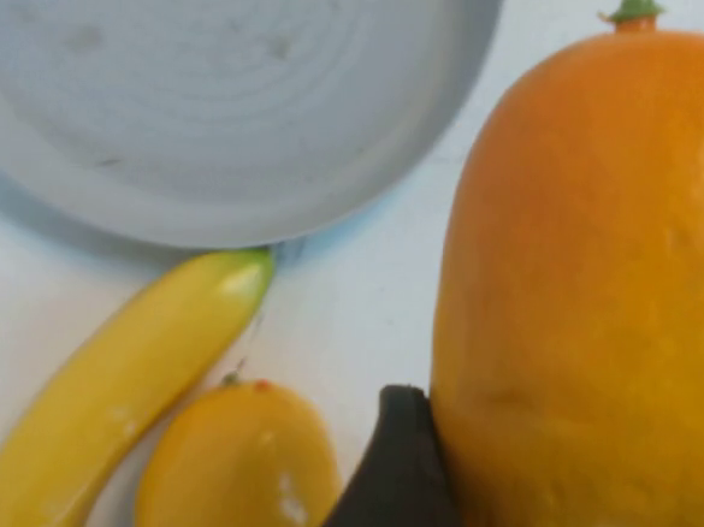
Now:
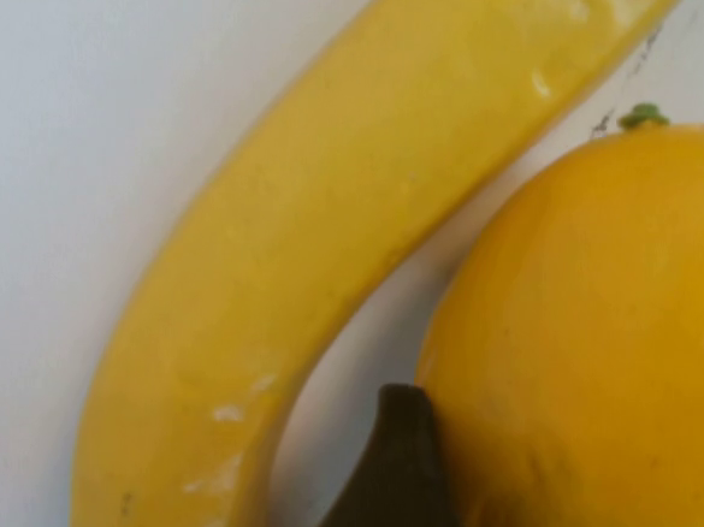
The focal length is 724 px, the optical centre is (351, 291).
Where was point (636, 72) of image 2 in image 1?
[265, 339]
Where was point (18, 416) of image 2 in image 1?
out of view
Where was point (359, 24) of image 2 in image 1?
[107, 339]
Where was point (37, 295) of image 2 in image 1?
out of view
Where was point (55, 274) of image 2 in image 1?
out of view
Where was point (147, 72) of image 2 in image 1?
out of view
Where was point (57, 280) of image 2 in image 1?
out of view
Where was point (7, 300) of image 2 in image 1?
out of view
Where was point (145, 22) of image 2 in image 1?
out of view
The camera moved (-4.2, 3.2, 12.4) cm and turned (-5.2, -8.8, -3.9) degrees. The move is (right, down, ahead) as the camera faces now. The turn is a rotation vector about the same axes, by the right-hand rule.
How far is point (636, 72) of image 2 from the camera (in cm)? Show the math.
Match in image 1: (265, 339)
Lens distortion: small
Without the rotation = (265, 339) rotated by (5.2, 8.8, 3.9) degrees = (376, 271)
Shift in x = 376 − 636 = -260 px
Pixels from centre = 376 − 351 = 25 px
Depth = (focal length × move right − pixels from centre × move ahead) / shift = (724 × (-4.2) − 25 × 12.4) / (-260) = (-3040.8 − 310) / (-260) = -3350.8 / (-260) = 12.9 cm
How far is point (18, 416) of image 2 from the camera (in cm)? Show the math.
Match in image 1: out of view, so can't triangulate
Depth ≈ 17.1 cm
